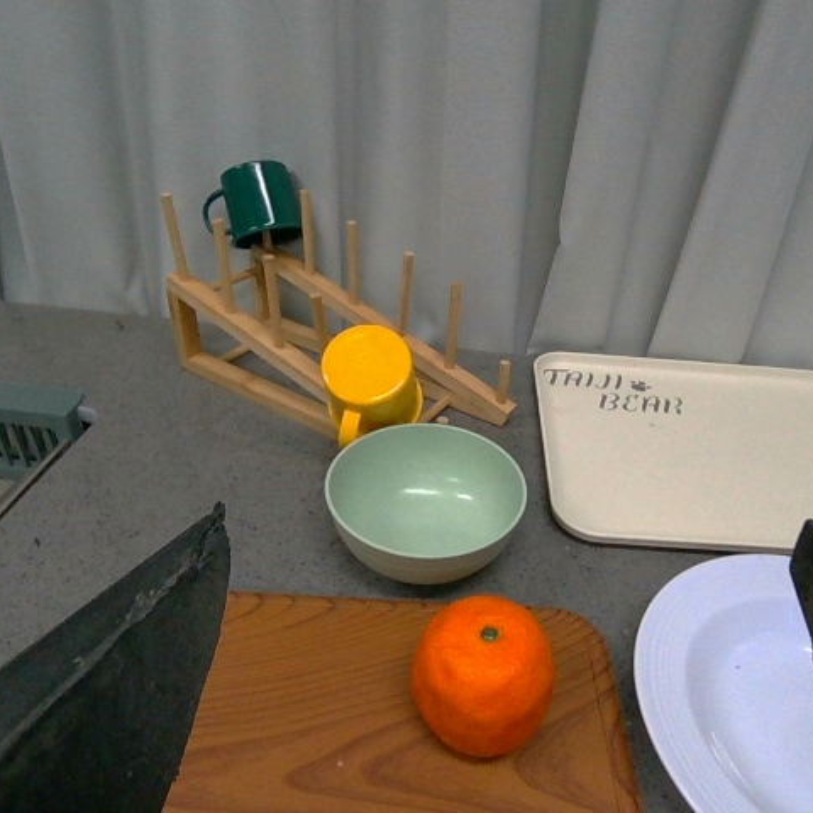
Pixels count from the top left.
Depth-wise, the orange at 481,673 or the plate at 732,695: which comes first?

orange

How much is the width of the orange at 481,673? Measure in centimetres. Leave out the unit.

7.1

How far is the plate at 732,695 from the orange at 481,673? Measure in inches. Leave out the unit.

6.9

